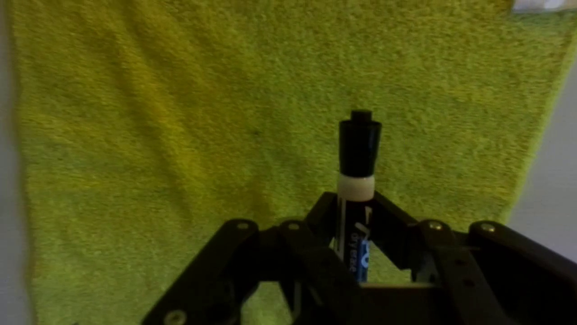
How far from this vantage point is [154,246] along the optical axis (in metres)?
0.238

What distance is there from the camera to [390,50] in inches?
7.13

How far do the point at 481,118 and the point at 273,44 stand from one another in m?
0.125

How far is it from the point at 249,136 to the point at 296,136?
2.9cm

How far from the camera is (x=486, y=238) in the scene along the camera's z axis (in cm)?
11.6

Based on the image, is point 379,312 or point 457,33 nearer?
point 379,312

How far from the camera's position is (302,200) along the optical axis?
0.699 ft

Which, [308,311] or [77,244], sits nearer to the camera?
[308,311]

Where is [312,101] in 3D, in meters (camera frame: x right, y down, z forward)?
(0.013, -0.037, 0.193)

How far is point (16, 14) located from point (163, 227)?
6.10 inches

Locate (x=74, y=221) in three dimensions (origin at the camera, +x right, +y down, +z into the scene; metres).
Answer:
(-0.154, 0.041, 0.237)

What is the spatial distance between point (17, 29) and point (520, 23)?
0.283m

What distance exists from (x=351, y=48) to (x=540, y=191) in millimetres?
144

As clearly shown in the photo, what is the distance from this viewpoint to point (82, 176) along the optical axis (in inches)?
8.83

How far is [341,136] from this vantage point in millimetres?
143

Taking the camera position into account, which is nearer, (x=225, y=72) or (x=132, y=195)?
(x=225, y=72)

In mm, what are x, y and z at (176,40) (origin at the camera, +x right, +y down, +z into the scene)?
(-64, -70, 189)

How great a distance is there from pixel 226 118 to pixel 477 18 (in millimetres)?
148

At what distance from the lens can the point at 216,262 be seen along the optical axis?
10.2cm

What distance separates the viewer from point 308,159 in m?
0.204

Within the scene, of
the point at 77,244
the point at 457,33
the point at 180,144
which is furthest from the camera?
the point at 77,244

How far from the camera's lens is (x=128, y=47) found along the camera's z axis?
0.193 metres

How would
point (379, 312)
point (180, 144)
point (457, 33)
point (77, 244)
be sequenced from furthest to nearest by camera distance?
point (77, 244), point (180, 144), point (457, 33), point (379, 312)
